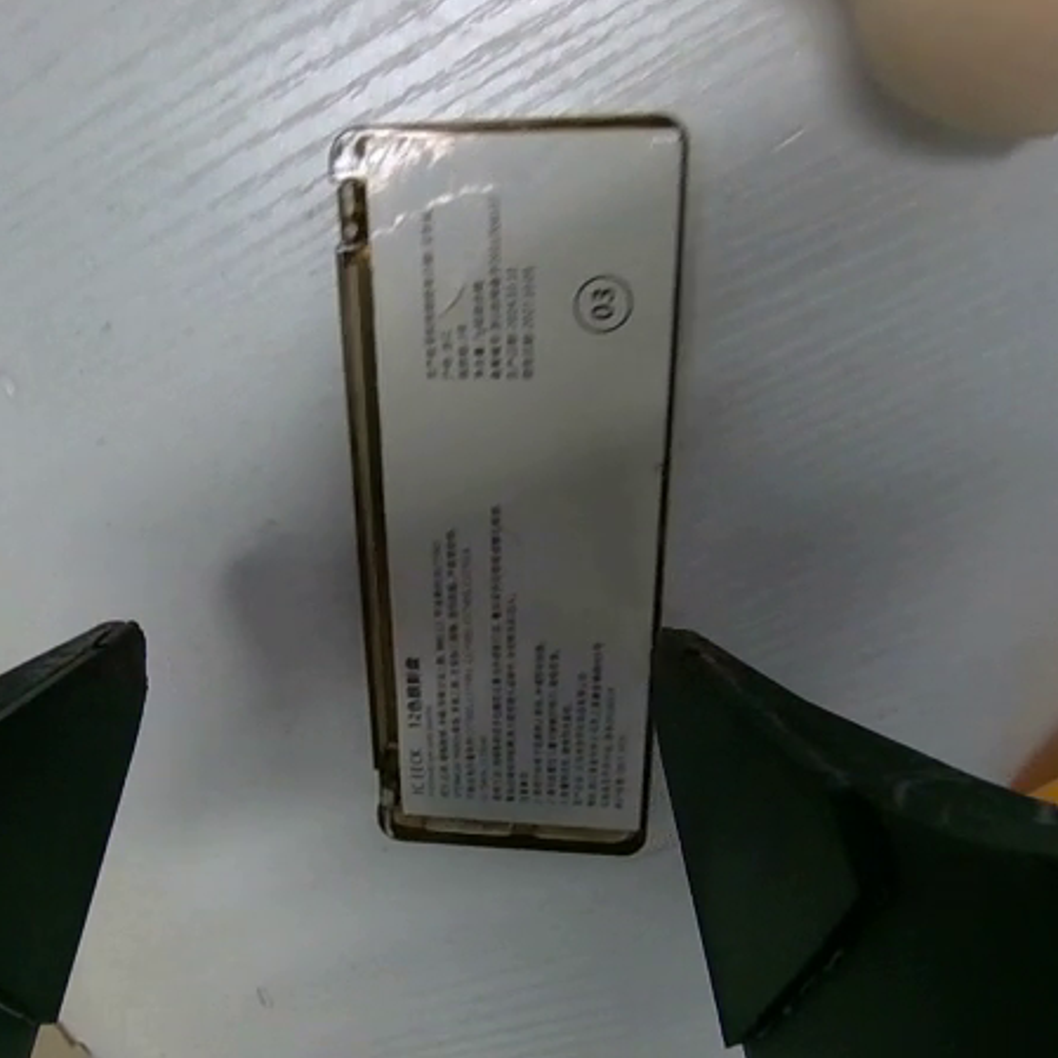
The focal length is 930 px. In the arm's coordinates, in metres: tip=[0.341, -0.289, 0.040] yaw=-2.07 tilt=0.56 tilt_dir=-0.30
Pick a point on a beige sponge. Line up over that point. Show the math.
Beige sponge: pixel (997, 50)
Spot straight below the gripper: (413, 594)
Error right in the image ≈ 0.073 m
Error up in the image ≈ 0.083 m
Image right, in the arm's axes = (cos(yaw), sin(yaw)) = (cos(-2.07), sin(-2.07)) = (-0.479, -0.878)
Image up, in the arm's axes = (-sin(yaw), cos(yaw)) = (0.878, -0.479)
Move = error right · image right + error up · image up = 0.073 · (-0.479, -0.878) + 0.083 · (0.878, -0.479) = (0.038, -0.104) m
New position = tip + move = (0.341, -0.289) + (0.038, -0.104) = (0.379, -0.393) m
Length of the move = √(0.038² + (-0.104)²) = 0.111 m
Lined up to begin with (within 0.02 m)? 0.111 ≥ 0.02, so no
